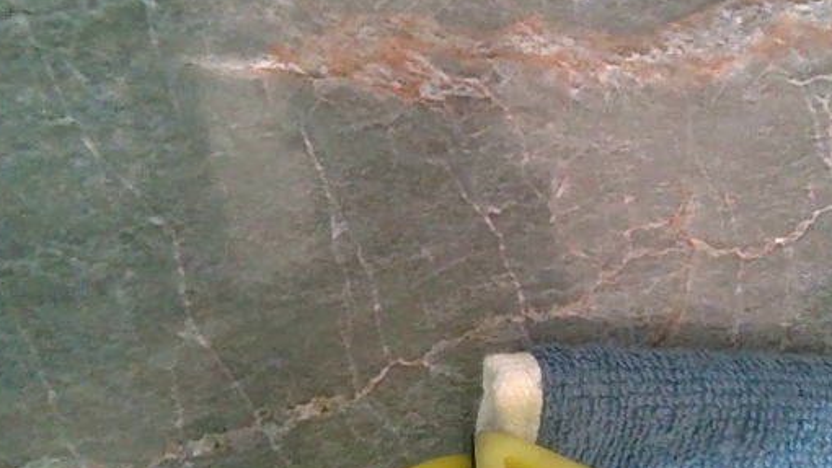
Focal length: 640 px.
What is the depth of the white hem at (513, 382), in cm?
8.6
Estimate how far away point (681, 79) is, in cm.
9.0
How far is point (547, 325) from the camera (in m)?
0.094
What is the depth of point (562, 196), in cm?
9.1
